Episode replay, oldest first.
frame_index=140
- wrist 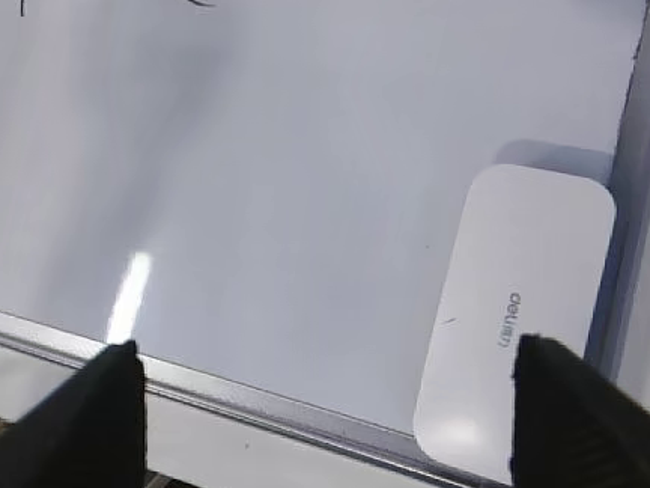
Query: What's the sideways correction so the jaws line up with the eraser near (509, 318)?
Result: 3.2 inches to the right
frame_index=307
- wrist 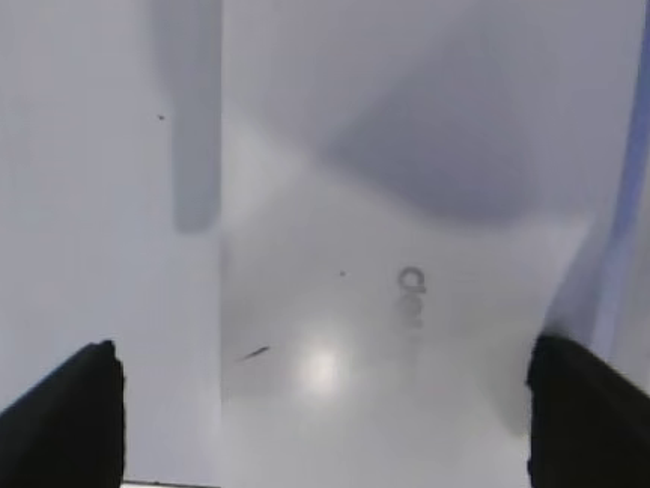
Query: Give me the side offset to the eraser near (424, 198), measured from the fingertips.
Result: 0.6 inches to the right
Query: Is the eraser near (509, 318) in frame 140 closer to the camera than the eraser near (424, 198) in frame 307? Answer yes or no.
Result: No
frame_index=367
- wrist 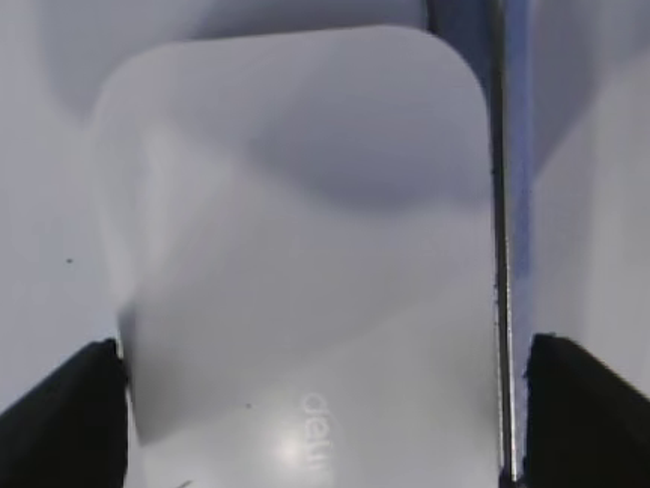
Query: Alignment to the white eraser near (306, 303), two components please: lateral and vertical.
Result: 0.1 inches to the left and 0.5 inches up
